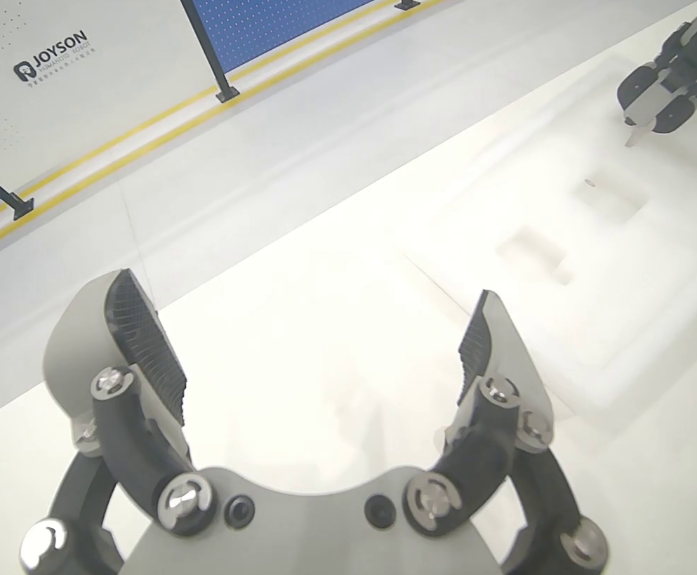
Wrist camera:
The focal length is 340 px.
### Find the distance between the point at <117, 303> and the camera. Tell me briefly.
8.6 cm, roughly.

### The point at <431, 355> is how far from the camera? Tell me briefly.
I'd say 29.4 cm.

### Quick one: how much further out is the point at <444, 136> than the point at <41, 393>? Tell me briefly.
122.1 cm.

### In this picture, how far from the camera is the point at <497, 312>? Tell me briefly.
About 11.7 cm.

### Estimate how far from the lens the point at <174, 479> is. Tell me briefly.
5.9 cm from the camera.

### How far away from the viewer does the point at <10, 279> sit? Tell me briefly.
About 142.6 cm from the camera.

